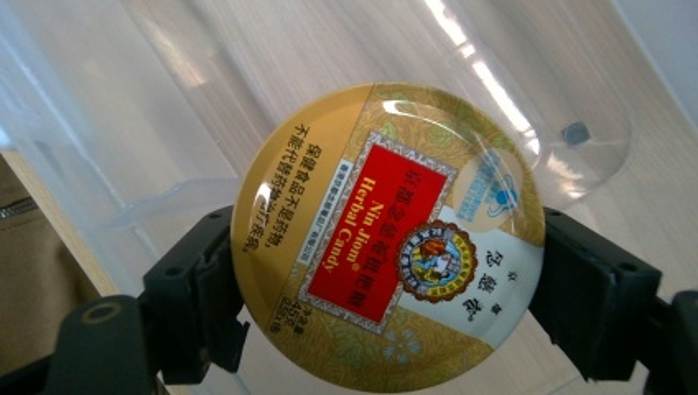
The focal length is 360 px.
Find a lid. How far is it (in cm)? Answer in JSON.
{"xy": [389, 226], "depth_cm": 7.3}
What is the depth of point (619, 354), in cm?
6.6
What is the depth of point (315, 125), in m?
0.072
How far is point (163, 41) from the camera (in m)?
0.180
